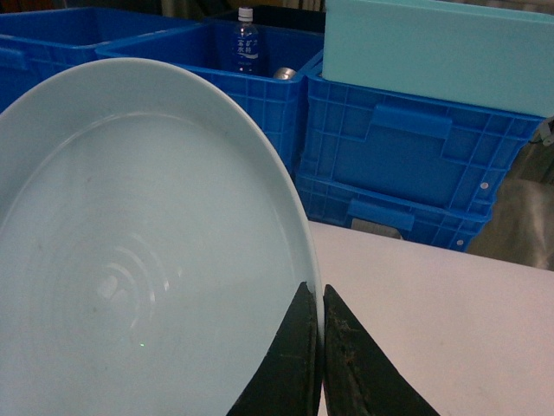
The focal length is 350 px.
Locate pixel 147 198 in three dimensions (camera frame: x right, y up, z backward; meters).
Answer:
(-0.051, 0.006, -0.132)

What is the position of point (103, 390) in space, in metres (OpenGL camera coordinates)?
(-0.063, -0.063, -0.124)

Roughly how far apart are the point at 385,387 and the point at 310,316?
0.023 m

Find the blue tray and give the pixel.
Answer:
(251, 117)

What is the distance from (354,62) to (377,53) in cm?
3.1

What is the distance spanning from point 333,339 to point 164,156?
92 mm

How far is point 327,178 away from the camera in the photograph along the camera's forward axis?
1.873ft

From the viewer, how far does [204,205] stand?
0.403 feet

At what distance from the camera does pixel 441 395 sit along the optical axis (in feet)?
1.145

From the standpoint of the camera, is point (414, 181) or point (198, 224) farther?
point (414, 181)

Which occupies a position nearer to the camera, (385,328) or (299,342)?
(299,342)

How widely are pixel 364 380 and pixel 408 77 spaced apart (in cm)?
46.1

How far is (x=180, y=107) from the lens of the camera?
0.398ft

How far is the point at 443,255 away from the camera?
1.735 feet

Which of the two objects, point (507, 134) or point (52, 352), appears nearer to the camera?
point (52, 352)

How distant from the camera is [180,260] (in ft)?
0.409

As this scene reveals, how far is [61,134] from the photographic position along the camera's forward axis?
5.52 inches

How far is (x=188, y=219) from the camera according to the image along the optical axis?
0.125 meters
